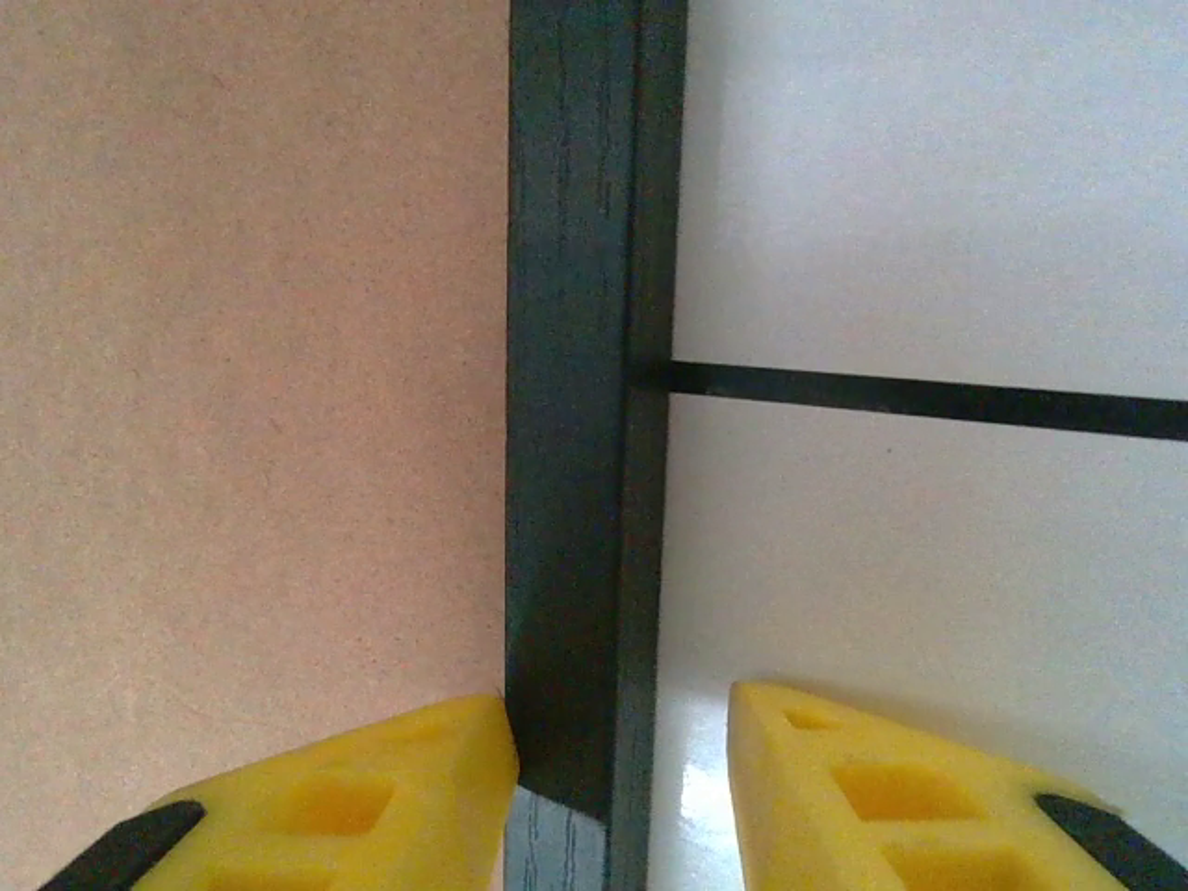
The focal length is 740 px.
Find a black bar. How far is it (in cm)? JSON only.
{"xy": [596, 65], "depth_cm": 7.4}
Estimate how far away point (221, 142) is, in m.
0.113
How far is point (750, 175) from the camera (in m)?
0.082
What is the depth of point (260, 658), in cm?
13.0
